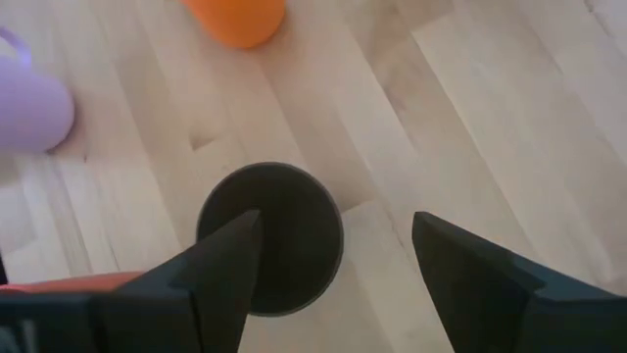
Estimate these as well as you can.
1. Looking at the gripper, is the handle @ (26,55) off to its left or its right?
left
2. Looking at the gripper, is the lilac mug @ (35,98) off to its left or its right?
left
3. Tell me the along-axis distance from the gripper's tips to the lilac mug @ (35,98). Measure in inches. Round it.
8 in
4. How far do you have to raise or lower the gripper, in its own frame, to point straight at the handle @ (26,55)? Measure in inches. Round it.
2 in up
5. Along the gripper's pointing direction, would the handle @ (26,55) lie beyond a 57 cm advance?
no
